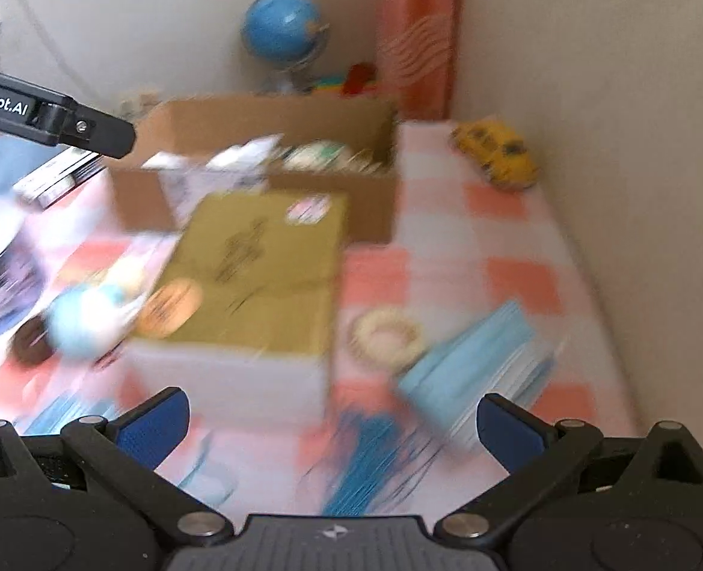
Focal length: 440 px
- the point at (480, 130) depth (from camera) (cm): 42
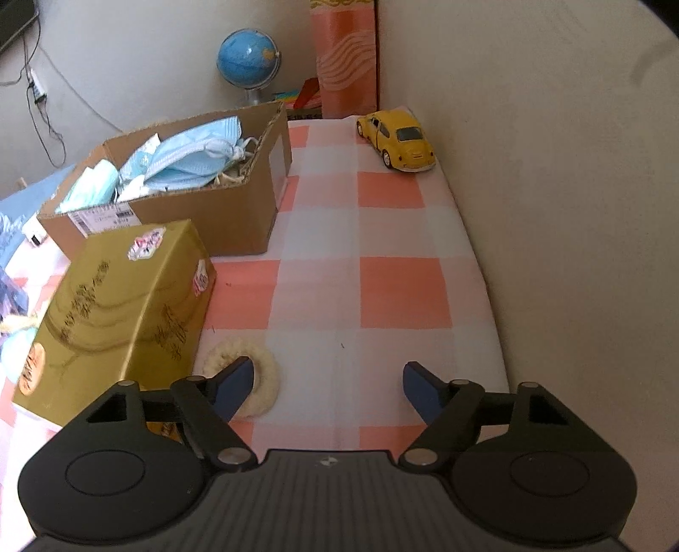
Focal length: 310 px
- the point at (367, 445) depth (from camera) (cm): 14
